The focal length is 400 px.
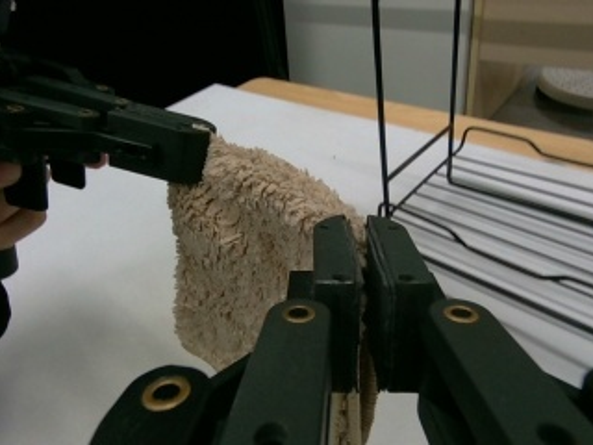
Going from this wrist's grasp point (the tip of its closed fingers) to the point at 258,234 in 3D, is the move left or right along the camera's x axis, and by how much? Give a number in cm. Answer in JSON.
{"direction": "left", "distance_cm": 3.0}

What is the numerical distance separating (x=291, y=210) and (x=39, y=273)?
35.7cm

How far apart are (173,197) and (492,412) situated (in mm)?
160

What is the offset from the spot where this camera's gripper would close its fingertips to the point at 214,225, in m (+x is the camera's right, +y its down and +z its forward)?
(-0.049, -0.005, 0.055)

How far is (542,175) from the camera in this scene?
14.80 inches

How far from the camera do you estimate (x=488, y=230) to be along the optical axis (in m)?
0.331

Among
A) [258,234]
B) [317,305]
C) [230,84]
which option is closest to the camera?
[317,305]

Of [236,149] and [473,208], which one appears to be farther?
[473,208]

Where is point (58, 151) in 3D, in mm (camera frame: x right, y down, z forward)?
(-91, -27, 159)

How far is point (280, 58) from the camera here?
165.4 cm

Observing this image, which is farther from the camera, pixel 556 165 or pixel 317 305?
pixel 556 165

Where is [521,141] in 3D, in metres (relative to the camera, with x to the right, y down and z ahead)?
(0.267, -0.095, 0.458)

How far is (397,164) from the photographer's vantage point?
0.436m

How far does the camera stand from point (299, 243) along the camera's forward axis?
0.133 meters

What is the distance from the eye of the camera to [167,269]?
0.368 meters

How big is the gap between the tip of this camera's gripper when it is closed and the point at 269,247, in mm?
49

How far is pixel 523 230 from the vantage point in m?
0.323

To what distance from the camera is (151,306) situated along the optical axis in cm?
33.5

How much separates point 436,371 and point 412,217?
0.306 m

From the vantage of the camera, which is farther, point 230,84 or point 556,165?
point 230,84

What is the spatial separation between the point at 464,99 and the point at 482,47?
0.632ft

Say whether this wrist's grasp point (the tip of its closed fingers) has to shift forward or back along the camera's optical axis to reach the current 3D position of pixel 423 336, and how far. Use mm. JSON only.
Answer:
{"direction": "back", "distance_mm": 42}

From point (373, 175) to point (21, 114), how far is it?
0.330 metres

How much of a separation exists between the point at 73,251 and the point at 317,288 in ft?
1.343

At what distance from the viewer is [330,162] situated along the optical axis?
1.512ft

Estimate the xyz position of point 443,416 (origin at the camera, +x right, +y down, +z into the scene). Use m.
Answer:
(0.024, 0.032, 0.064)

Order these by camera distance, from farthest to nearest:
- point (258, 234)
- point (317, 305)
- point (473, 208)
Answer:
point (473, 208) > point (258, 234) > point (317, 305)
